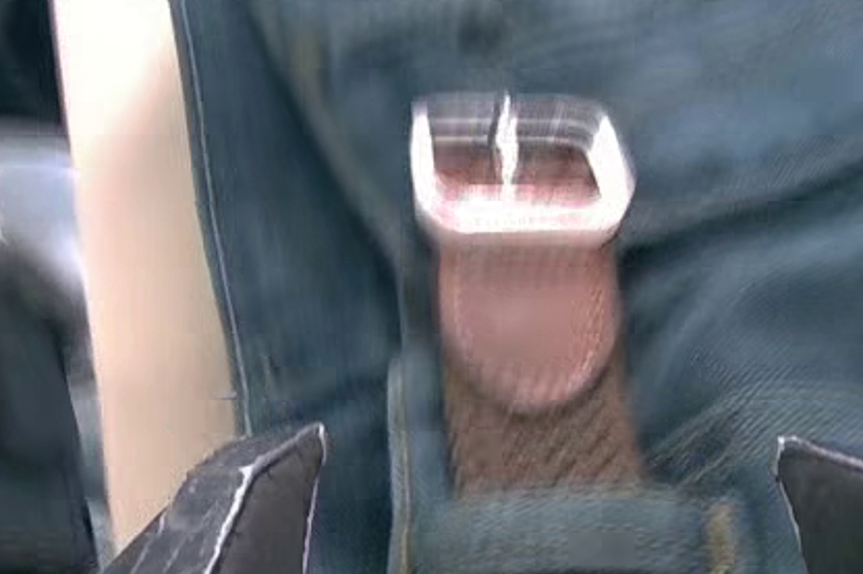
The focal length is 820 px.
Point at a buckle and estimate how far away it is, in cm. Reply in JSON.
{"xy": [509, 170], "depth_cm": 17.3}
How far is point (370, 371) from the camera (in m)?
0.17
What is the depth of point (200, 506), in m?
0.07
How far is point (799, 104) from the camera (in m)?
0.18
